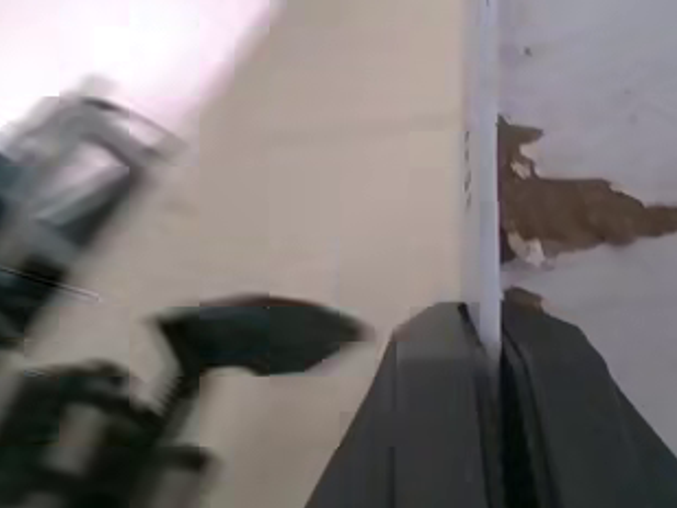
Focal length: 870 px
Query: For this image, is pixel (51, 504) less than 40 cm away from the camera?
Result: Yes.
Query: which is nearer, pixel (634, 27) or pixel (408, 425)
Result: pixel (408, 425)
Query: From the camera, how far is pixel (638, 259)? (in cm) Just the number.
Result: 11.5
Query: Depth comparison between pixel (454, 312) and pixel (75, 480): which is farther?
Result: pixel (75, 480)
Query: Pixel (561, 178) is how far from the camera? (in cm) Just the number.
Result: 11.8
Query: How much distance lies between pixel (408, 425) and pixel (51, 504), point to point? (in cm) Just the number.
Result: 19.7
